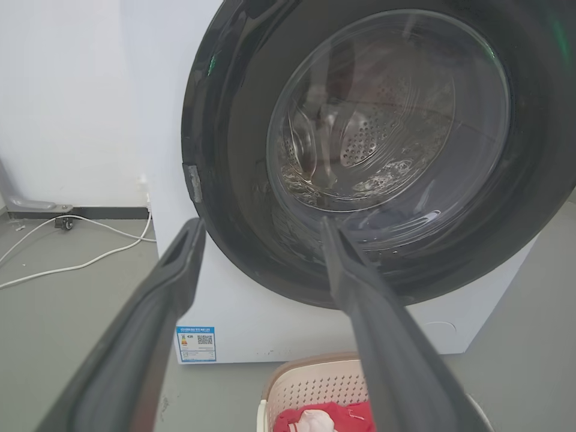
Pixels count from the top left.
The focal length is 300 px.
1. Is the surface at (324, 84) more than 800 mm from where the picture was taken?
no
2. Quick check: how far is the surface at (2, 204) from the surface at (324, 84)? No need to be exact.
1225 mm
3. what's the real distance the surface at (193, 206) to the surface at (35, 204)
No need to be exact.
996 mm
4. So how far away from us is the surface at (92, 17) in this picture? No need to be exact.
723 mm
